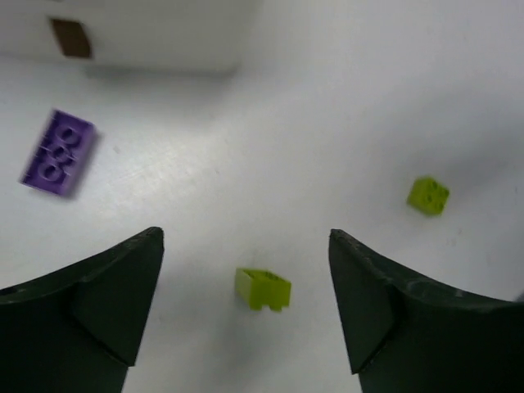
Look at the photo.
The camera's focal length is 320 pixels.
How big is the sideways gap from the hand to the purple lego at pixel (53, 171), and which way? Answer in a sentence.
The left/right displacement of the purple lego at pixel (53, 171) relative to the tool tip is 156 millimeters to the left.
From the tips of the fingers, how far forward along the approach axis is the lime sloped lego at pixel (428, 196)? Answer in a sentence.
In the pointing direction, the distance still to close between the jaws and the lime sloped lego at pixel (428, 196) is 132 millimeters.
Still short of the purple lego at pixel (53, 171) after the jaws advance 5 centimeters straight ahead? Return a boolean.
true
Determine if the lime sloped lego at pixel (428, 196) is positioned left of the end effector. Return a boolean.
false
